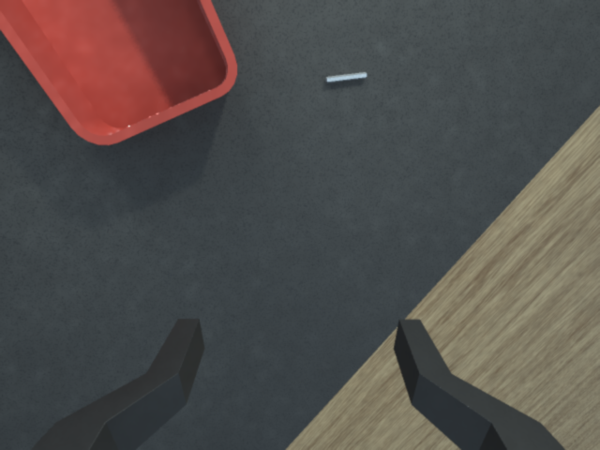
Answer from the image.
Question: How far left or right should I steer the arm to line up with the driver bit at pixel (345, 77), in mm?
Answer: right 44 mm

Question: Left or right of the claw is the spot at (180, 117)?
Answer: left

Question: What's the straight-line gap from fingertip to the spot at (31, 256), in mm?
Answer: 320 mm

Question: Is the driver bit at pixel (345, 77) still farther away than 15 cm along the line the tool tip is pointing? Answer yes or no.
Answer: yes

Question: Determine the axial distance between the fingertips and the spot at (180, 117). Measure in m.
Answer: 0.217 m

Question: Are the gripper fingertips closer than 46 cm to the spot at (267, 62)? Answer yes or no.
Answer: yes

